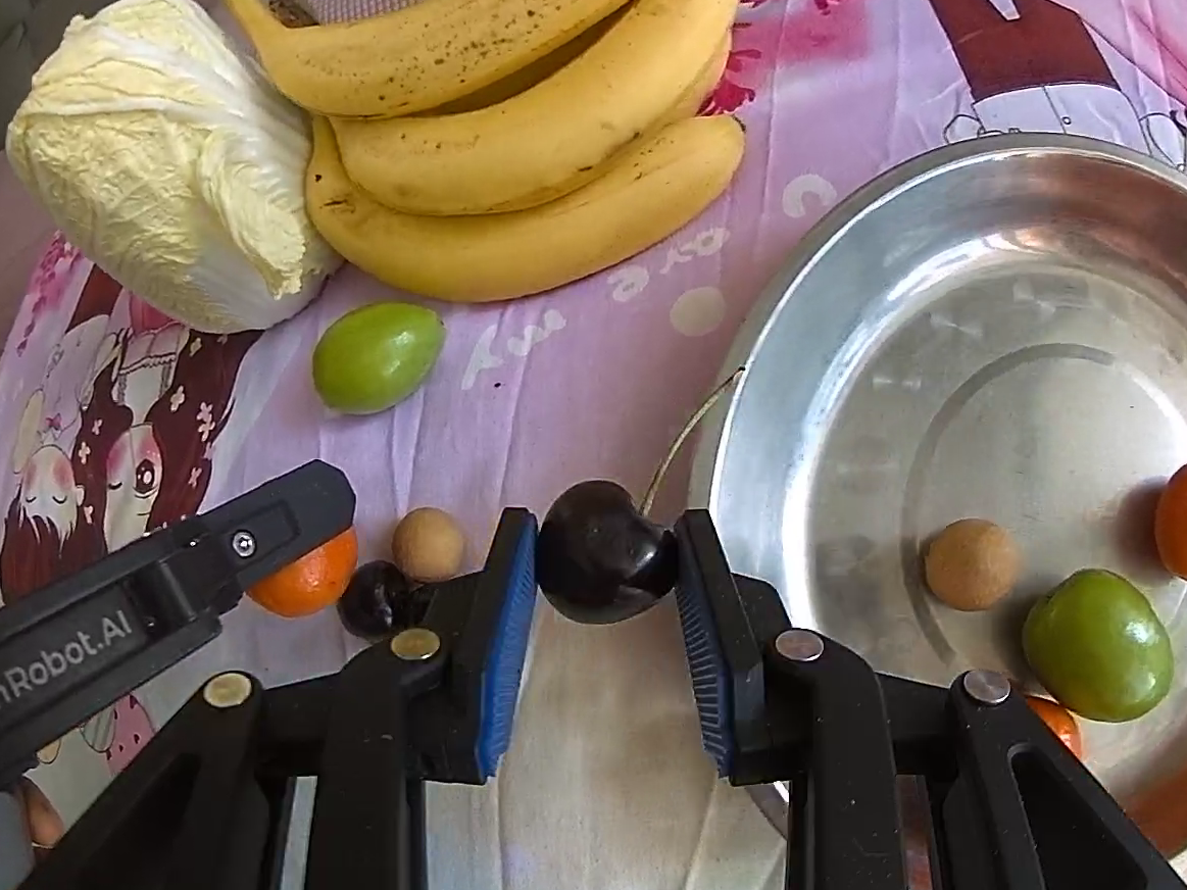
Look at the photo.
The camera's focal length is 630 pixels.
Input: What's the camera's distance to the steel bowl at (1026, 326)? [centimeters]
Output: approximately 17.0 centimeters
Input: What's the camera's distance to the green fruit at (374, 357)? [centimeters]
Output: approximately 21.6 centimeters
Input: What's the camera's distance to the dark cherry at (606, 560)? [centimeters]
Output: approximately 10.8 centimeters
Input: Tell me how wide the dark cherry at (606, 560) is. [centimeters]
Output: approximately 2.6 centimeters
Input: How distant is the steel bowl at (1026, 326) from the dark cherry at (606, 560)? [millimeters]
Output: approximately 159 millimeters
